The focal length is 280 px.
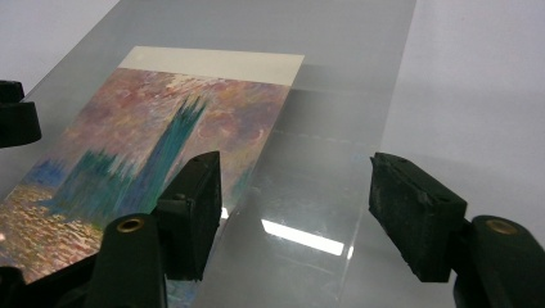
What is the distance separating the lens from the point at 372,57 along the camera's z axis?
0.542 feet

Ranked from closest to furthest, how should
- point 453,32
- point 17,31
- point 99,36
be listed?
point 453,32, point 99,36, point 17,31

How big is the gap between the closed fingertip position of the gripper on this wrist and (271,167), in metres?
0.048

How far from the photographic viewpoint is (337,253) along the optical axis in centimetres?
13.3

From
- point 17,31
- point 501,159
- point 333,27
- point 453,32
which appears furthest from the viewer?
point 17,31

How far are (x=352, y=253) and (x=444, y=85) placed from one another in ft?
0.325

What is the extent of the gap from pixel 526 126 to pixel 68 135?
241mm

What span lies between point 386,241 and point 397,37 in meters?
0.117

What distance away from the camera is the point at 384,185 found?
0.088 m

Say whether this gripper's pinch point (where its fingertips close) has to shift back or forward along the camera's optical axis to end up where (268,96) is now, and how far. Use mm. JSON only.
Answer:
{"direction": "forward", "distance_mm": 25}

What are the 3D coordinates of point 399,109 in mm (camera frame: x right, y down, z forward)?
(68, -23, 149)

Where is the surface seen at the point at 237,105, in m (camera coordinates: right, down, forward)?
(-0.017, -0.024, 0.140)

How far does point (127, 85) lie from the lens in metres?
0.176

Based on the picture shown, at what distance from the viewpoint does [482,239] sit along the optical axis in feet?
0.199

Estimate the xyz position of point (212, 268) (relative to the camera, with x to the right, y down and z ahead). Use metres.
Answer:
(-0.032, 0.062, 0.148)

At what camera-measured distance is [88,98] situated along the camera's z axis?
0.238m

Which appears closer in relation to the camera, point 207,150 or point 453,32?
point 207,150

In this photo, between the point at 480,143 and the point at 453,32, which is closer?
the point at 480,143

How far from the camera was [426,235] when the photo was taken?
0.069 meters

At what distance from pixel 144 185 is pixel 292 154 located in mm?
78

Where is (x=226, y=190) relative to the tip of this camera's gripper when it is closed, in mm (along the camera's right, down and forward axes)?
(-28, 9, 3)

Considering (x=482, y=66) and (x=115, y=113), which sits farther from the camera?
(x=115, y=113)

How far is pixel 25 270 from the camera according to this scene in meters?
0.122

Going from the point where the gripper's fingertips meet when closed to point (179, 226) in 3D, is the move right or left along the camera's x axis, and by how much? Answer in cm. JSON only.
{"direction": "left", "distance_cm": 3.1}

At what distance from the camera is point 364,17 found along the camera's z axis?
0.177m

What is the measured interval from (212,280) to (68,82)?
23.3 cm

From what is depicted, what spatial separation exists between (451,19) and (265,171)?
0.443ft
